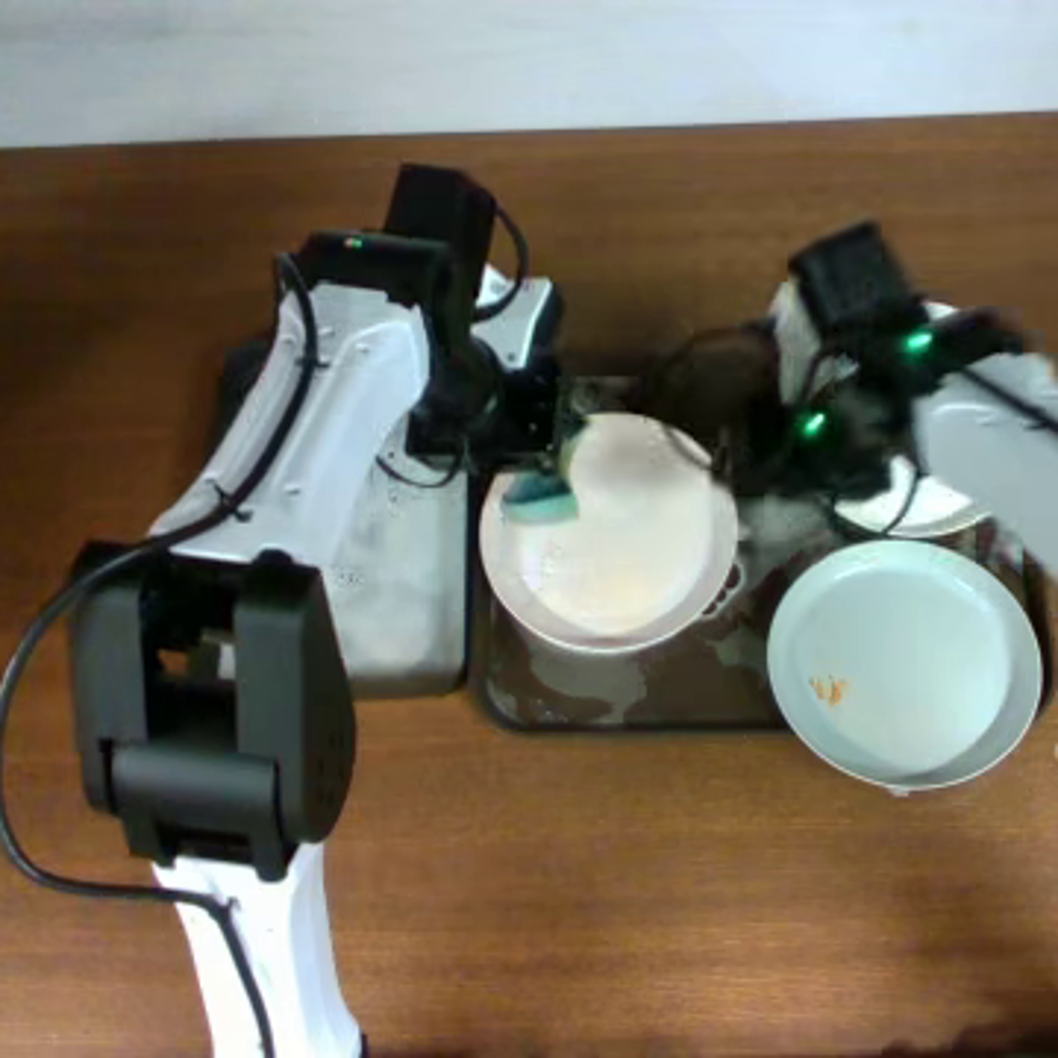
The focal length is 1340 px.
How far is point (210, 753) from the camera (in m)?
0.526
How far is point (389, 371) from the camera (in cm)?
62.3
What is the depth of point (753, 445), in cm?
80.4
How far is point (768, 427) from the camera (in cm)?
81.1
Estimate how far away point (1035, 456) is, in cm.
58.2
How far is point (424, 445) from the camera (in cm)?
83.3
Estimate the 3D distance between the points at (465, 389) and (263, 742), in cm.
29.7
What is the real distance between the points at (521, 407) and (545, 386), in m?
0.019
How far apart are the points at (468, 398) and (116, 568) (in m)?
0.292
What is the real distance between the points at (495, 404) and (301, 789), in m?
0.324
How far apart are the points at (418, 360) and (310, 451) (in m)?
0.100
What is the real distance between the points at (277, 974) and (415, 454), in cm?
34.0
